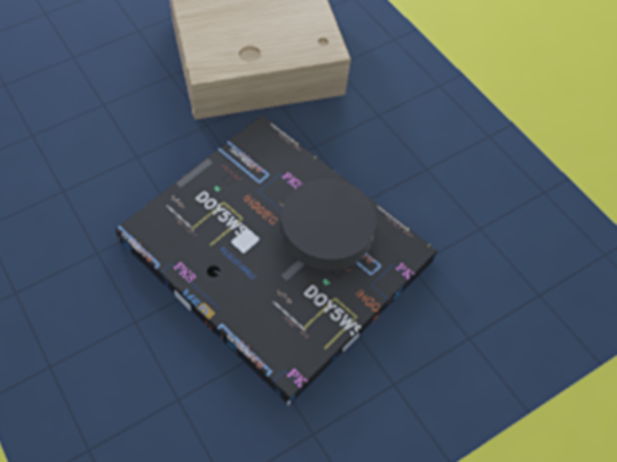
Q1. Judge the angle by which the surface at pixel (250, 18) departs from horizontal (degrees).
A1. About 0°

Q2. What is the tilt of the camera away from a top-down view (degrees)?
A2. About 31°

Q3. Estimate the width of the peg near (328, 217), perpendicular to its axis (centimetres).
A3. About 5 centimetres

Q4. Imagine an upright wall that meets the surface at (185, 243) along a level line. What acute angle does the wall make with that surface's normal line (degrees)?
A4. About 0°

